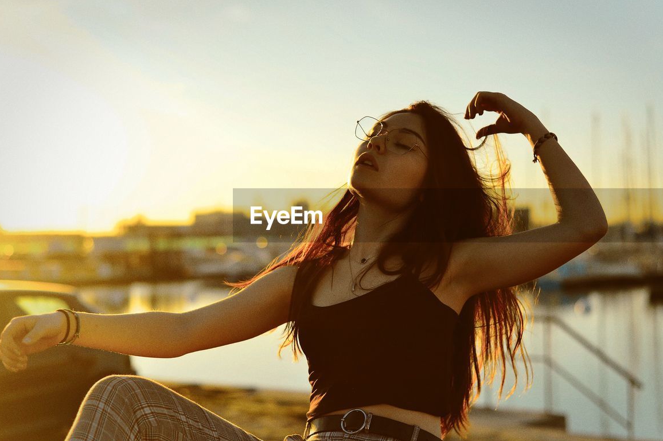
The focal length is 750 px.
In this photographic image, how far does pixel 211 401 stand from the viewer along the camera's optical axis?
888 centimetres

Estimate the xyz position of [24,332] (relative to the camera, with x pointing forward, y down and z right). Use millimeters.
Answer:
(1898, 284, -776)

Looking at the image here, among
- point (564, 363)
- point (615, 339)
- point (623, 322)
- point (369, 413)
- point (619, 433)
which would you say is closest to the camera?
point (369, 413)

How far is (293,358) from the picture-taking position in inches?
96.1

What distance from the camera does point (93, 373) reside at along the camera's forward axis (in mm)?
5969

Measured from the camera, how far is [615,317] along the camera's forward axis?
1800 inches

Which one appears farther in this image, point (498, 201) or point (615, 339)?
point (615, 339)

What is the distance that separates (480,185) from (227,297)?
0.85 m

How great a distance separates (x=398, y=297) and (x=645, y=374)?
27421 mm

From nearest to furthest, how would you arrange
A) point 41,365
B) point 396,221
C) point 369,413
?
point 369,413 < point 396,221 < point 41,365

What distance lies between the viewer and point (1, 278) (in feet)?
158

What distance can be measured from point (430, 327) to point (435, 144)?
62cm

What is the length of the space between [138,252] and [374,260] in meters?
76.0

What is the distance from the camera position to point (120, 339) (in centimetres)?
207

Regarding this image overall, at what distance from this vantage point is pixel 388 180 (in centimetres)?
220

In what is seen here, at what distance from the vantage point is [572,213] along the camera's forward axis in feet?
6.23

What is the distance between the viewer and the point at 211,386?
9.79 m

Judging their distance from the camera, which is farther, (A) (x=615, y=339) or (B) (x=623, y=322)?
(B) (x=623, y=322)

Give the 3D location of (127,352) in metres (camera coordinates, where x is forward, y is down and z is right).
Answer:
(2.12, 0.37, -0.58)

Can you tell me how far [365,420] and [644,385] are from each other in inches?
935

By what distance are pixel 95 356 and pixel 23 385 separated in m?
0.59

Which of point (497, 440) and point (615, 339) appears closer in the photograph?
point (497, 440)

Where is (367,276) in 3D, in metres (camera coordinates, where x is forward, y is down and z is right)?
(2.07, 0.15, 0.10)
